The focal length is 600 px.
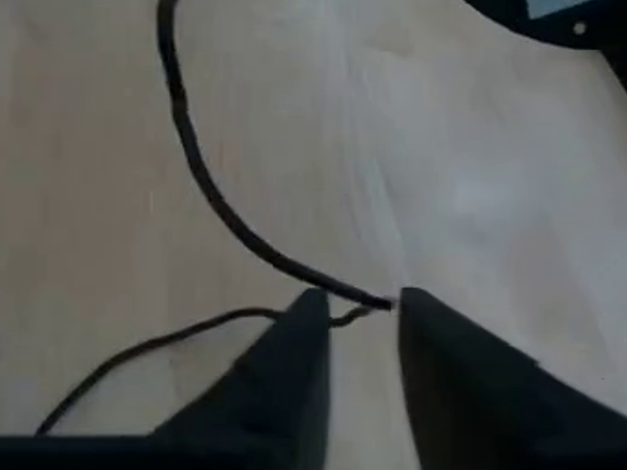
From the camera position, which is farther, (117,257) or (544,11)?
(117,257)

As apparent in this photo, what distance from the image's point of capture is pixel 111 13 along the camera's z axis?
0.212 meters

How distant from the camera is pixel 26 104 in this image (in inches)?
6.96

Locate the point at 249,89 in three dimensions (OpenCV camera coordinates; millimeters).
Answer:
(-24, -55, 223)

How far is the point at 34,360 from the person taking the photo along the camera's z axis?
0.464 feet

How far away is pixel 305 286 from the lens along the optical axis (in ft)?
0.615

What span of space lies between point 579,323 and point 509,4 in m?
0.172

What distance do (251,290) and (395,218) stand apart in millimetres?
68

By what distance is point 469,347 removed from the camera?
0.263ft

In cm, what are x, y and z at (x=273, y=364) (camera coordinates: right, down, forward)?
(-0.5, 1.6, 7.4)

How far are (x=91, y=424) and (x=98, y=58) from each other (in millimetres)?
121

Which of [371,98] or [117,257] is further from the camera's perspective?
[371,98]

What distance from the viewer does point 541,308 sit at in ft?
0.752

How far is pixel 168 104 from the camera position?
7.89 inches

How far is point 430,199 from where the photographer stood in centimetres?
23.4

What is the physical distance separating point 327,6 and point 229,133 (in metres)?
0.106

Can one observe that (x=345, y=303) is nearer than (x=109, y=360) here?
No
